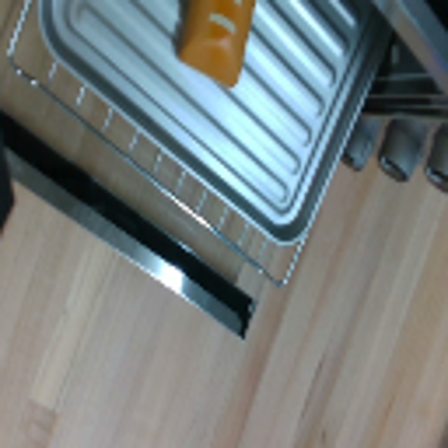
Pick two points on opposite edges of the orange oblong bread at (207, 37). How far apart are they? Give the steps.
Physical size ≈ 5.2 cm
Edges: (181, 33), (246, 45)
Apparent size = sqrt((246 - 181)^2 + (45 - 33)^2) = 66 px
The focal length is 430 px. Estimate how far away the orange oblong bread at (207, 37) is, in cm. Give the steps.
Distance = focal length * physical size / apparent size = 430 * 5.2 / 66 = 33.9 cm
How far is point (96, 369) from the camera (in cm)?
45.1
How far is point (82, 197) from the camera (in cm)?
41.6
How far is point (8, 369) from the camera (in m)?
0.423
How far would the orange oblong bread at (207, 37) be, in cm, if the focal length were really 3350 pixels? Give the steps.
Distance = focal length * physical size / apparent size = 3350 * 5.2 / 66 = 263.9 cm
